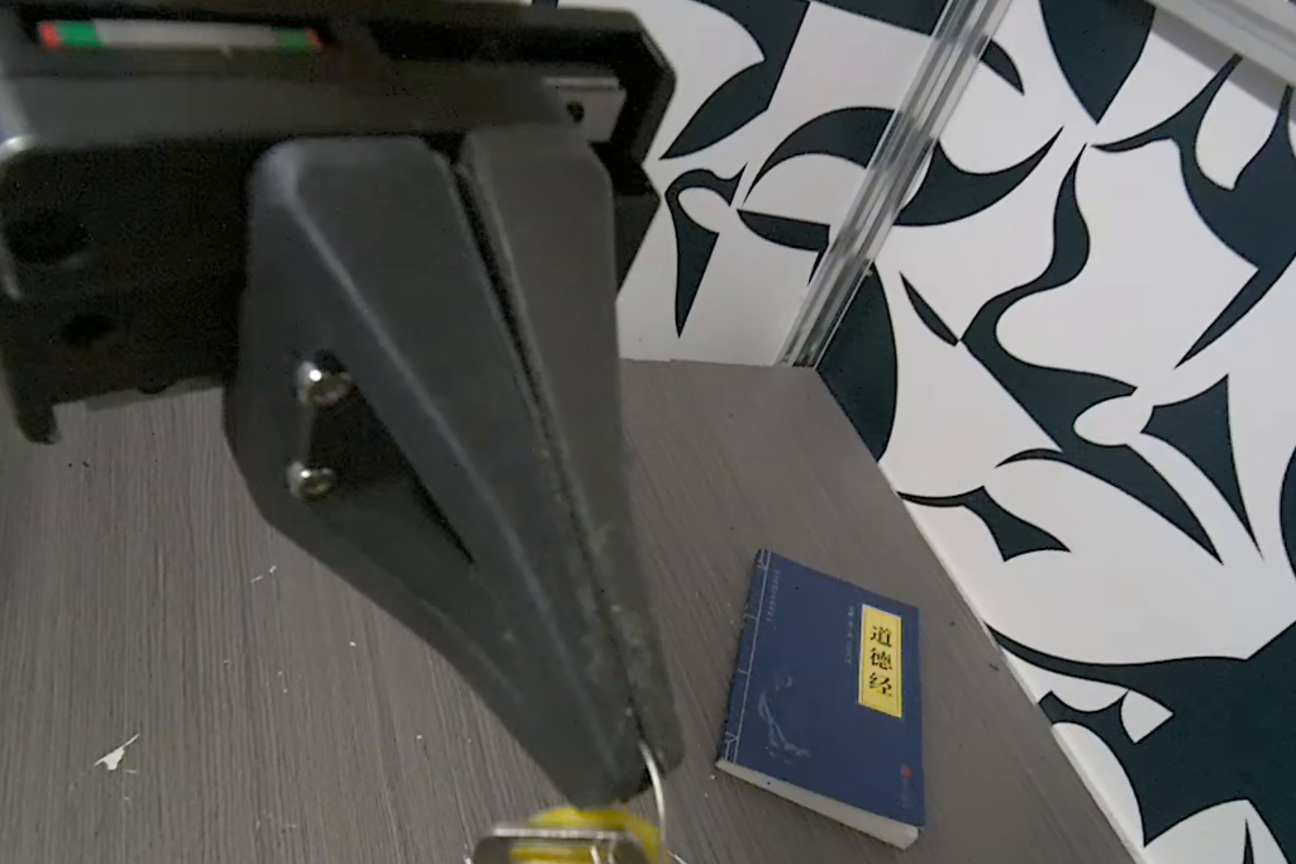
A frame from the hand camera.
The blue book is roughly 13.3 centimetres across.
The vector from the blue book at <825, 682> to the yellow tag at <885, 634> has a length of 7.4 centimetres.
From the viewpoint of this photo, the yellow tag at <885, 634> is 62.3 centimetres away.
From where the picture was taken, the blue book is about 57.8 centimetres away.
